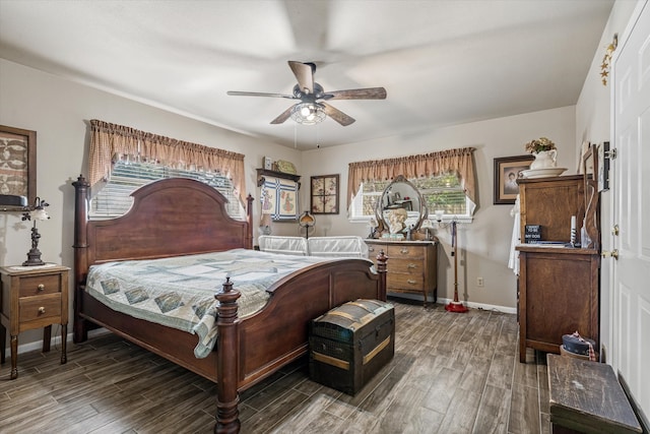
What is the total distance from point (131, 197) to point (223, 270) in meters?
1.64

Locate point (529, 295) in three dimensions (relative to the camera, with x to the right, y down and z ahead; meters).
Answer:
(1.70, 0.65, 2.58)

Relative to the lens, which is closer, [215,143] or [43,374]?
[43,374]

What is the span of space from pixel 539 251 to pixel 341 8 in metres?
2.38

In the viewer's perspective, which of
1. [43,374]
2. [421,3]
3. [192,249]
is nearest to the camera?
[421,3]

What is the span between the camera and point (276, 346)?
2127 mm

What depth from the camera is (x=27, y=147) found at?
286 centimetres

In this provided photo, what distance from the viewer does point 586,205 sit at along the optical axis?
2475mm

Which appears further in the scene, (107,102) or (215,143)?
(215,143)

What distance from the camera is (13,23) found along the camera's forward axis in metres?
2.25

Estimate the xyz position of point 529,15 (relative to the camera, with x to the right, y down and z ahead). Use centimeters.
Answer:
(142, -139, 214)

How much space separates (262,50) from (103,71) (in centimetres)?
164

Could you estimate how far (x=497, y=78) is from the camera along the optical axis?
3102 mm

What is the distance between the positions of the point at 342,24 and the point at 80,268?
3.29 meters

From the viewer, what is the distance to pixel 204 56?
2.68m

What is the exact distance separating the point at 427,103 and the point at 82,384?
13.9 feet

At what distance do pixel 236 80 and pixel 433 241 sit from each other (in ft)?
11.2

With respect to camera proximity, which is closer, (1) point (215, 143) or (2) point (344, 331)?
(2) point (344, 331)

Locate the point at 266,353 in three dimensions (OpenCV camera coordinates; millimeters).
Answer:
(-387, 901, 2049)

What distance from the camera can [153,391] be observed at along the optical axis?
221 centimetres

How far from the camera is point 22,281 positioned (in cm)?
242

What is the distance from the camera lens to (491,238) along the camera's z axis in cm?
430

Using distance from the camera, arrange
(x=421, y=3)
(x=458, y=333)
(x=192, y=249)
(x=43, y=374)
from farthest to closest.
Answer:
(x=192, y=249) → (x=458, y=333) → (x=43, y=374) → (x=421, y=3)
